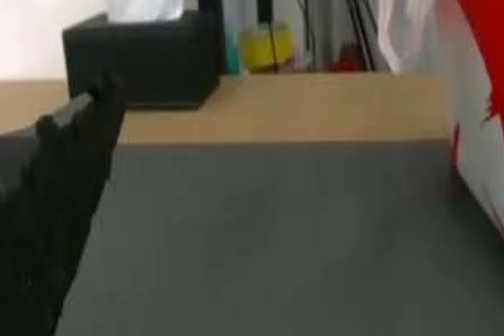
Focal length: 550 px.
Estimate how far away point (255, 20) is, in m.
1.622
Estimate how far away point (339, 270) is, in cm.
43.9
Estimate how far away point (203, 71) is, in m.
0.812
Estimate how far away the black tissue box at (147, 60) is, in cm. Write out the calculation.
Actual size ≈ 22.9 cm
Edge pixels: (67, 64), (222, 58)
Size in the image = √((222 − 67)² + (64 − 58)²) = 155 px
Depth = focal length × actual size ÷ size in the image = 550 × 22.9 ÷ 155 = 81.3 cm
